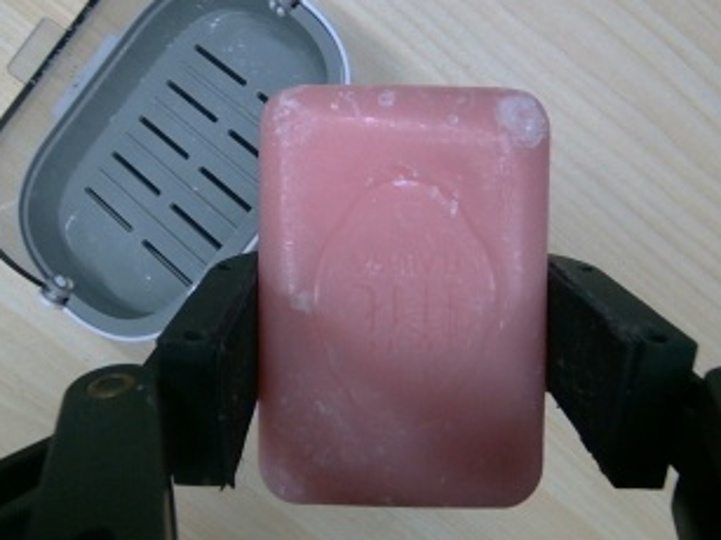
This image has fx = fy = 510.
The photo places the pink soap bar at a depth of 85 millimeters.
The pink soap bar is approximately 50 millimeters in width.
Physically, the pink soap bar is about 71 millimeters in length.
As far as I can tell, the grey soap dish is 187 millimeters from the camera.
